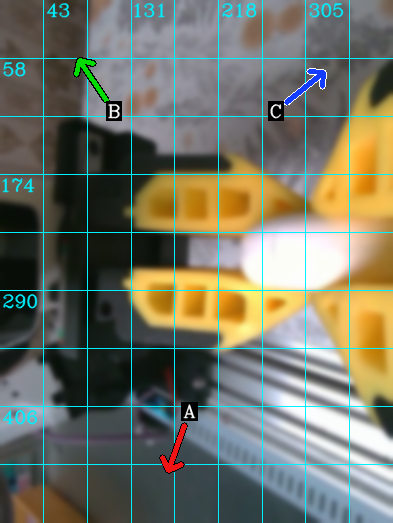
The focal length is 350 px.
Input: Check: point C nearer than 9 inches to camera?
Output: No
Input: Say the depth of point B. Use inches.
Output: 26.6
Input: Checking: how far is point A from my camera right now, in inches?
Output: 18.4
